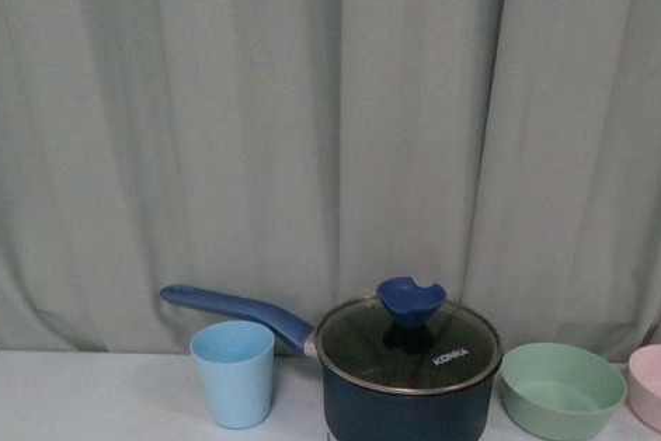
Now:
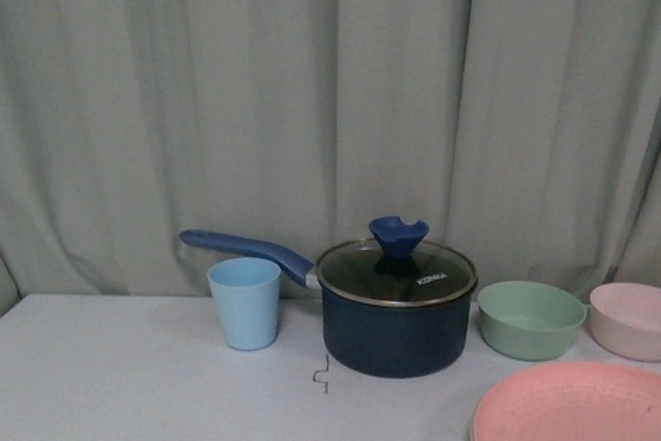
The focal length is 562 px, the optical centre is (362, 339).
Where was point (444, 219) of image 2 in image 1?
[462, 273]
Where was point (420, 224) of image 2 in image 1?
[435, 287]
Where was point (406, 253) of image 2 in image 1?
[419, 323]
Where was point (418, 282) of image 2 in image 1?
[435, 362]
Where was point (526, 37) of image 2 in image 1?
[565, 74]
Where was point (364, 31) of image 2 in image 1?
[372, 67]
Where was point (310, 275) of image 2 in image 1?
[309, 343]
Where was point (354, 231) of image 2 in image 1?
[359, 284]
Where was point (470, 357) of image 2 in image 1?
[493, 437]
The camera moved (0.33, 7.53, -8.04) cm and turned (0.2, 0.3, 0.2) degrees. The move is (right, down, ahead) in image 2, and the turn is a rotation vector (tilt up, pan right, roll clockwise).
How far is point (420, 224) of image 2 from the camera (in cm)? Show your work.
Match in image 1: (435, 287)
Lens distortion: small
With the camera's turn undone = (435, 287) rotated by (-0.2, -0.3, -0.2) degrees = (432, 289)
Shift in y = 289 − 224 = 65 px
Pixels from centre = 289 − 339 = -50 px
Depth = (focal length × move down − pixels from centre × move ahead) / shift = (562 × 7.53 − (-50) × (-8.04)) / 65 = (4231.86 − 402) / 65 = 3829.86 / 65 = 58.9 cm
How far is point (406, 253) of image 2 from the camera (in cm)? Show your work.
Match in image 1: (419, 323)
Lens distortion: small
With the camera's turn undone = (419, 323) rotated by (-0.2, -0.3, -0.2) degrees = (416, 325)
Shift in y = 325 − 253 = 72 px
Pixels from centre = 325 − 339 = -14 px
Depth = (focal length × move down − pixels from centre × move ahead) / shift = (562 × 7.53 − (-14) × (-8.04)) / 72 = (4231.86 − 112.56) / 72 = 4119.3 / 72 = 57.2 cm
